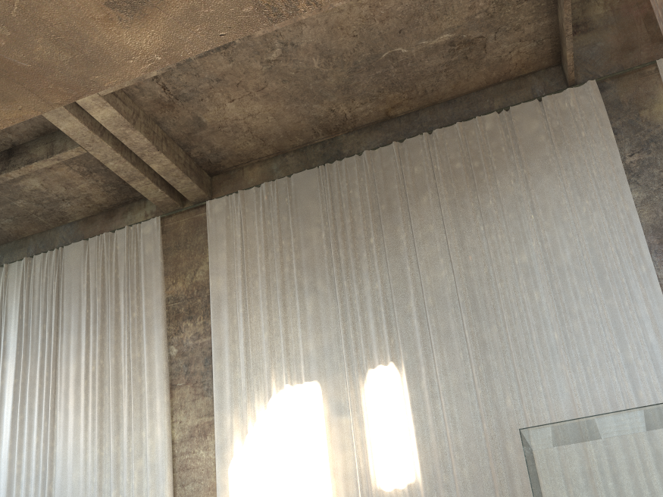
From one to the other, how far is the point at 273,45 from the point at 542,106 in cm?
478

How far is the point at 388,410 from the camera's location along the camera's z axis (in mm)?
10655

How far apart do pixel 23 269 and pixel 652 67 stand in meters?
13.2

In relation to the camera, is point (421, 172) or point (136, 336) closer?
point (421, 172)

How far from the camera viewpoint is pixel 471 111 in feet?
41.6

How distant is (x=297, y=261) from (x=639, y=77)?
6759 mm

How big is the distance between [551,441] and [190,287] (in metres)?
43.9

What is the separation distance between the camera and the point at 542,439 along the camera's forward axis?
50843 millimetres

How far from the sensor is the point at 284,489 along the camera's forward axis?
35.4 ft

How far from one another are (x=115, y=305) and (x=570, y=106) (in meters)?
9.44

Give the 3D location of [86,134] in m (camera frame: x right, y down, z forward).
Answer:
(-4.21, -1.93, 11.96)

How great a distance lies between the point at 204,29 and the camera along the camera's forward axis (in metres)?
3.70

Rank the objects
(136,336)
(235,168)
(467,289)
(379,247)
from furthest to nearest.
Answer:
(235,168) > (136,336) > (379,247) > (467,289)

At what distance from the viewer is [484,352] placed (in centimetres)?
1051

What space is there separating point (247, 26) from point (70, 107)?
8.77 metres

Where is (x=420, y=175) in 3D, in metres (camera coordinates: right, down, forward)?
(1.63, -1.31, 12.32)

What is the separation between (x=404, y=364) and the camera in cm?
1086

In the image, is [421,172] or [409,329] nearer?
[409,329]

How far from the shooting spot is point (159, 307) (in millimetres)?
13215

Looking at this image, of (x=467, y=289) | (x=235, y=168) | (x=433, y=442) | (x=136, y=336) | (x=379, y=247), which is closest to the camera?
(x=433, y=442)

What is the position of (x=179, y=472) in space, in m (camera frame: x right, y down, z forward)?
(-2.77, 4.04, 11.75)

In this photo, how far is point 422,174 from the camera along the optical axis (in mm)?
12311

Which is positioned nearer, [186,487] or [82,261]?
[186,487]
